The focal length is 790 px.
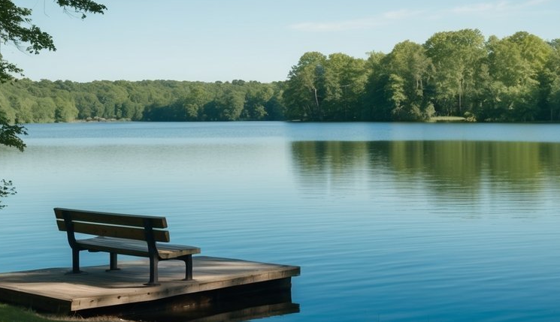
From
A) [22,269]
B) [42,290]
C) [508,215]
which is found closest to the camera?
[42,290]

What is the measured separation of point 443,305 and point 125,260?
244 inches

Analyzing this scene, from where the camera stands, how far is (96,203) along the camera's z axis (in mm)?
28282

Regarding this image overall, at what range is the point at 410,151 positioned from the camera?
52.7m

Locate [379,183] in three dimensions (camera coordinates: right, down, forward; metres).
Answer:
(4.07, 0.93, 32.46)

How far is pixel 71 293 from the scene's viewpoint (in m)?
10.7

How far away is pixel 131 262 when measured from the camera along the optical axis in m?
14.2

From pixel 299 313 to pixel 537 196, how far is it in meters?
17.2

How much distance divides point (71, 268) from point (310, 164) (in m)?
30.9

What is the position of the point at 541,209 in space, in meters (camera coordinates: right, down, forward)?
(8.03, 1.48, 24.39)

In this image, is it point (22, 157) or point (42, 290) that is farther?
point (22, 157)

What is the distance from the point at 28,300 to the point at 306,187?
21693 mm

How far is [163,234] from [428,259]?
7526 mm

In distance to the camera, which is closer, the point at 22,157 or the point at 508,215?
the point at 508,215

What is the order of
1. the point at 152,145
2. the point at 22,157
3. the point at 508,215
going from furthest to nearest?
the point at 152,145
the point at 22,157
the point at 508,215

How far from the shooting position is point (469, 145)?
57.6 m

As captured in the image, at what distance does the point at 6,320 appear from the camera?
345 inches

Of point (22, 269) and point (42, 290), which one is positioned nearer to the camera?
point (42, 290)

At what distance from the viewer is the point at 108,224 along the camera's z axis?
1201 centimetres

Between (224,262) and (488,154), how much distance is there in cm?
3704

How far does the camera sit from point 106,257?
60.9 ft

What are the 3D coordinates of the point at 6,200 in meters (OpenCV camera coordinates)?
(-10.67, 1.53, 30.53)

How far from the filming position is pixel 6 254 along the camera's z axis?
748 inches
